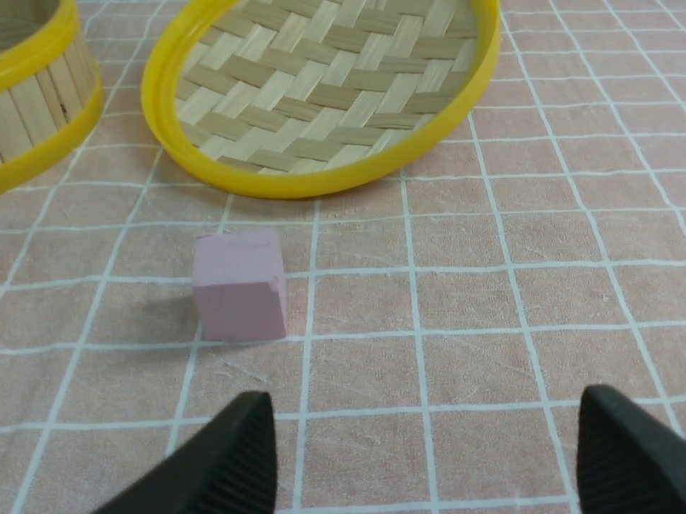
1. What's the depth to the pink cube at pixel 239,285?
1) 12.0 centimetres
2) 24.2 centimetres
2)
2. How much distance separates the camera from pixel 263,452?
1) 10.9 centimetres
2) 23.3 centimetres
1)
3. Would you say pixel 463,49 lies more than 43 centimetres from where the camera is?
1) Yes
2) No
2)
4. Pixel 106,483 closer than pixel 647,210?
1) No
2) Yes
2)
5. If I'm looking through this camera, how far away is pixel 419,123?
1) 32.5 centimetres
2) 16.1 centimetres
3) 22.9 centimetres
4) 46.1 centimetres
1)
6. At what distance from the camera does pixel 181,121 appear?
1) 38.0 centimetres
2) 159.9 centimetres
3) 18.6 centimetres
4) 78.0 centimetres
1)
